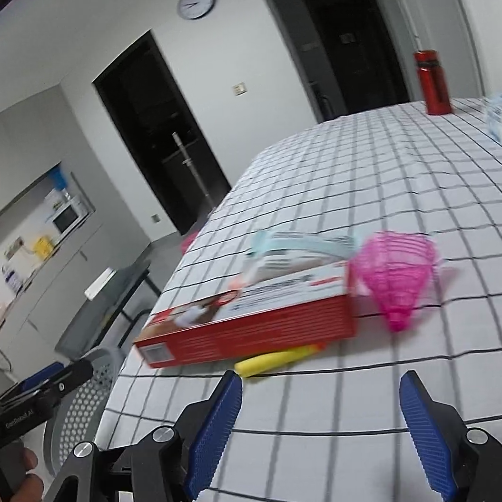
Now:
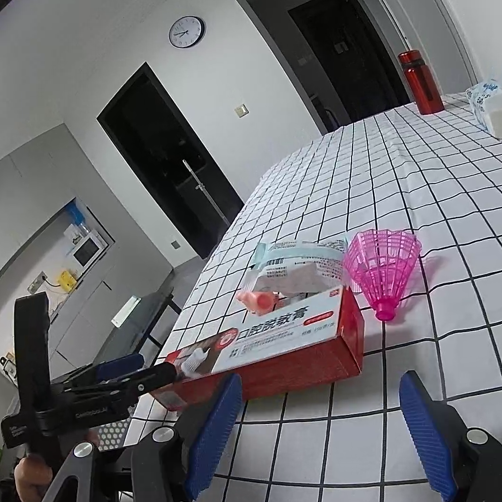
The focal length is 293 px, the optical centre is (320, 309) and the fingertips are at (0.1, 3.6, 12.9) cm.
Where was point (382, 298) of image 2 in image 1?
[395, 307]
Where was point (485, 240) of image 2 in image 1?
[500, 257]
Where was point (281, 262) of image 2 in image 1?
[284, 253]
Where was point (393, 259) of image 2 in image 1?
[406, 265]
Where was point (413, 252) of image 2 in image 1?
[426, 260]
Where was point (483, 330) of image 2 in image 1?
[499, 353]
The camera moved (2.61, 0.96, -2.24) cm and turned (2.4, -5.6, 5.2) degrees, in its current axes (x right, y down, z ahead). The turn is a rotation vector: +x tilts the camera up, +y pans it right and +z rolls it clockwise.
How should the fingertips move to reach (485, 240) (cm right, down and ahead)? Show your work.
In image 1: (500, 257)
Lens distortion: too large to triangulate
Depth by eye: about 22.7 cm
Right of the camera: about 14.7 cm
Down from the camera: about -6.2 cm
Offset = (right, down, depth) - fingertips = (14.7, -6.2, 22.7) - (0.1, 3.6, 12.9) = (14.6, -9.8, 9.8) cm
Would the fingertips close on that exact spot? no
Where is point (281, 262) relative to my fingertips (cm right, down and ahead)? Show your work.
In image 1: (284, 253)
Lens distortion: small
Corrected for the turn = (284, 253) rotated by (-2.4, 5.6, -5.2) degrees = (309, 268)
Parallax in x = 309 - 281 = 28 px
Pixels from centre = 309 - 320 = -11 px
Depth = (focal length * move right - pixels from centre * move ahead) / parallax = (293 * 2.61 - (-11) * (-2.24)) / 28 = (764.73 - 24.64) / 28 = 740.09 / 28 = 26.4 cm
Right of the camera = (x - centre x) * depth / focal length = (281 - 320) * 26.4 / 293 = -3.5 cm
Down from the camera = (y - centre y) * depth / focal length = (262 - 309) * 26.4 / 293 = -4.2 cm
Offset = (right, down, depth) - fingertips = (-3.5, -4.2, 26.4) - (0.1, 3.6, 12.9) = (-3.6, -7.8, 13.5) cm
Would the fingertips close on that exact spot? no
